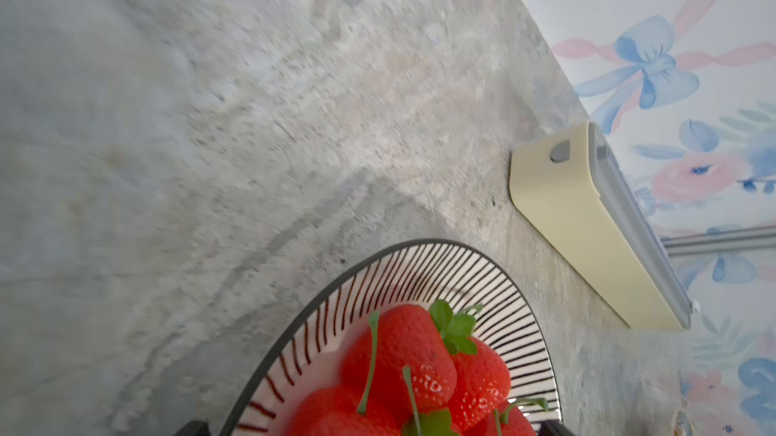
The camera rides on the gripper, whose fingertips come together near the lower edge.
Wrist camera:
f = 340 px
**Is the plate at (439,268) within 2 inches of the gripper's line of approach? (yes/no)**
yes

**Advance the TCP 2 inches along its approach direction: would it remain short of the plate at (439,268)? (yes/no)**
yes

